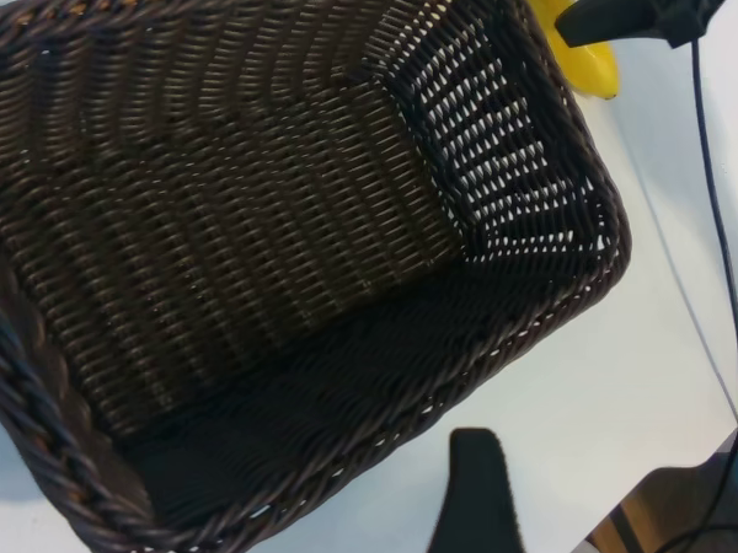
What depth does the camera see the basket near <559, 312> at? In cm, please. No need to be exact. -> 31 centimetres.
Does the spot at pixel <415, 511> appear closer to the camera than the spot at pixel <727, 267> in this picture? -> Yes.
How far is the spot at pixel <673, 407> located from the basket near <559, 312>? In cm, please. No need to be exact. -> 21 centimetres.
How much distance separates the camera from the spot at pixel <362, 135>? In cm, please. No need to be exact. -> 38 centimetres.
Please tell me the depth of the spot at pixel <673, 407> as seen from the camera. In cm, please. No need to be exact. -> 46 centimetres.
Give me the range from the camera to the spot at pixel <225, 111>. In cm, please. No need to be exact. -> 34 centimetres.
Give me the depth of the spot at pixel <673, 328>. In cm, please. No need to be exact. -> 47 centimetres.
Please tell me the depth of the spot at pixel <249, 173> as seen from the camera. In cm, please. No need to be exact. -> 34 centimetres.
